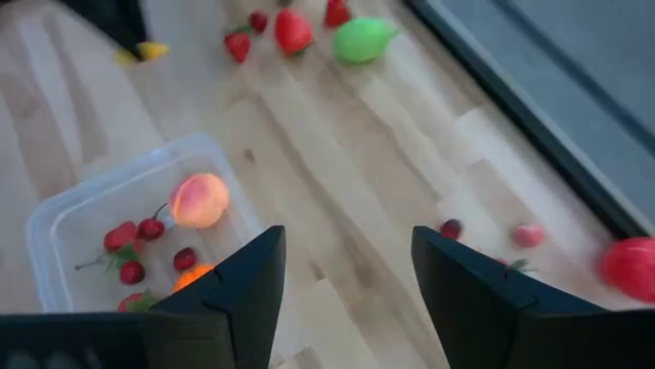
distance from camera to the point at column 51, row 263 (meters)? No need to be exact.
0.27 metres.

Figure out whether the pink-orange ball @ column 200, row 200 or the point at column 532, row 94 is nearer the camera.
The pink-orange ball @ column 200, row 200.

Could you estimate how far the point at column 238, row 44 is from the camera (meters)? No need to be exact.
0.39 metres.

